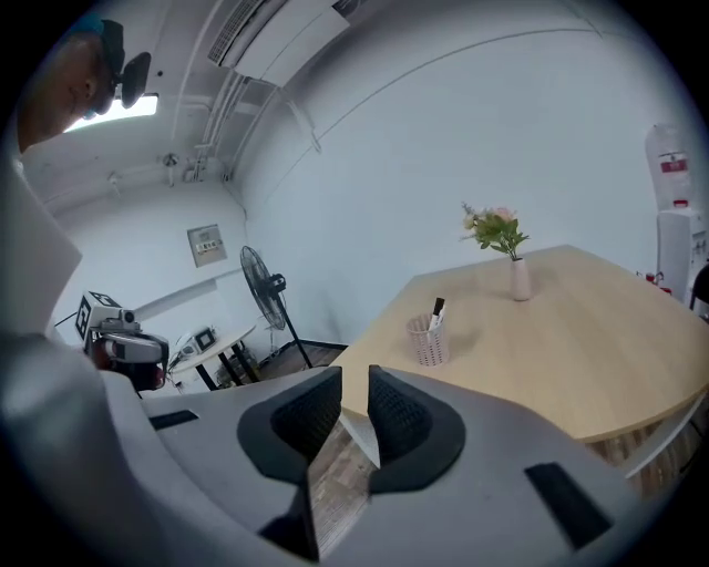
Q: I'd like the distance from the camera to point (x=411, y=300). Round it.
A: Around 0.7 m.
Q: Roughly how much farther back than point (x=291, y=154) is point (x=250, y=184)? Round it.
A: Around 0.5 m.
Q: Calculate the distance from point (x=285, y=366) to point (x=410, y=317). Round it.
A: Around 2.0 m.
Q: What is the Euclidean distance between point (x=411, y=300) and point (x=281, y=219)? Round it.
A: Around 1.7 m.
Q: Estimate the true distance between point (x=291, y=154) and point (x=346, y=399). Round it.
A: Around 2.0 m.
